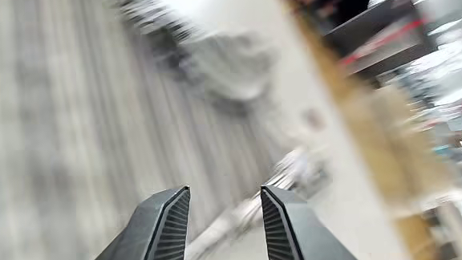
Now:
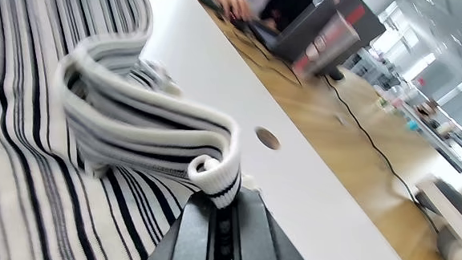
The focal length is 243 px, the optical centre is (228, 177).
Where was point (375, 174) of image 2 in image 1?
[396, 182]
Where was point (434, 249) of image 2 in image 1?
out of view
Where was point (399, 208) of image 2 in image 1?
[410, 217]
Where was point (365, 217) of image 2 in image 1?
[379, 215]
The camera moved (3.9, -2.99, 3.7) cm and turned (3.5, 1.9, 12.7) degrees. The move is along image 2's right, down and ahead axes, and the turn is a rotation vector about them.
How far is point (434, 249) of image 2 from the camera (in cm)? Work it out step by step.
Match in image 1: out of view, so can't triangulate
Depth by eye ~ 46.3 cm
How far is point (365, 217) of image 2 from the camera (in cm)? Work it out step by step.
Match in image 1: (379, 215)
Lens distortion: small
Without the rotation = (379, 215) rotated by (-3.5, -1.9, -12.7) degrees = (375, 196)
Disparity in y = 196 - 217 = -21 px
Pixels from centre = 196 - 177 = 19 px
Depth = (focal length * move down - pixels from centre * move ahead) / disparity = (243 * (-2.99) - 19 * 3.7) / (-21) = (-726.57 - 70.3) / (-21) = -796.87 / (-21) = 37.9 cm
